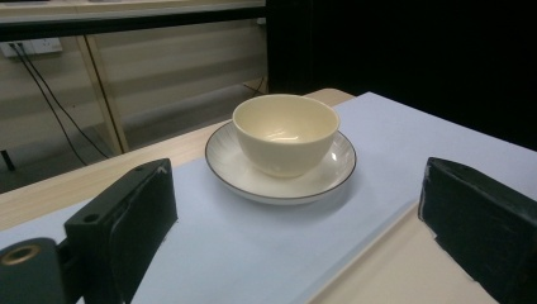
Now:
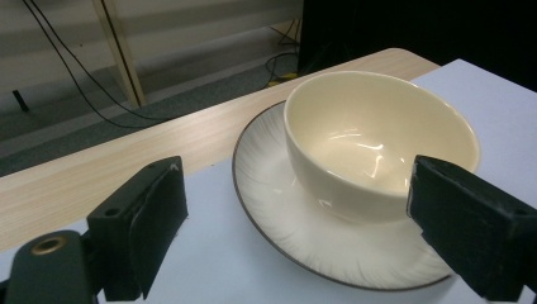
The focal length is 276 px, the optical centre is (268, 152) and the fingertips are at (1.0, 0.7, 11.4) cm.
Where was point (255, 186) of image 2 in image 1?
[221, 166]
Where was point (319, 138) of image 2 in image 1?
[260, 135]
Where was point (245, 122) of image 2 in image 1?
[212, 131]
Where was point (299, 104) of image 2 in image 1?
[243, 113]
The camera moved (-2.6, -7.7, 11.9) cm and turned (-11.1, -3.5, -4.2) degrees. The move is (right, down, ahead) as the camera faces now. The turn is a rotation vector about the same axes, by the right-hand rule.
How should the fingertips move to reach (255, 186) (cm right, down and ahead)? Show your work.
Match in image 1: (221, 166)
Lens distortion: small
With the camera's turn undone = (221, 166) rotated by (11.1, 3.5, 4.2) degrees = (239, 109)
Disparity in y = 109 - 186 = -77 px
Pixels from centre = 109 - 152 = -43 px
Depth = (focal length × move down - pixels from centre × move ahead) / disparity = (276 × (-7.7) - (-43) × 11.9) / (-77) = (-2125.2 - (-511.7)) / (-77) = -1613.5 / (-77) = 21.0 cm
Right of the camera = (x - centre x) × depth / focal length = (255 - 268) × 21.0 / 276 = -1.0 cm
Down from the camera = (y - centre y) × depth / focal length = (186 - 152) × 21.0 / 276 = 2.6 cm
From the fingertips = (right, down, depth) - fingertips = (-1.0, 2.6, 21.0) - (1.0, 0.7, 11.4) = (-2.0, 1.9, 9.6) cm
Between the fingers? no
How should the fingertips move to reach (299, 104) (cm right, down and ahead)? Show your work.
Match in image 1: (243, 113)
Lens distortion: small
With the camera's turn undone = (243, 113) rotated by (11.1, 3.5, 4.2) degrees = (264, 55)
Disparity in y = 55 - 104 = -49 px
Pixels from centre = 55 - 152 = -97 px
Depth = (focal length × move down - pixels from centre × move ahead) / disparity = (276 × (-7.7) - (-97) × 11.9) / (-49) = (-2125.2 - (-1154.3)) / (-49) = -970.9 / (-49) = 19.8 cm
Right of the camera = (x - centre x) × depth / focal length = (299 - 268) × 19.8 / 276 = 2.2 cm
Down from the camera = (y - centre y) × depth / focal length = (104 - 152) × 19.8 / 276 = -3.4 cm
From the fingertips = (right, down, depth) - fingertips = (2.2, -3.4, 19.8) - (1.0, 0.7, 11.4) = (1.2, -4.1, 8.4) cm
Between the fingers? no
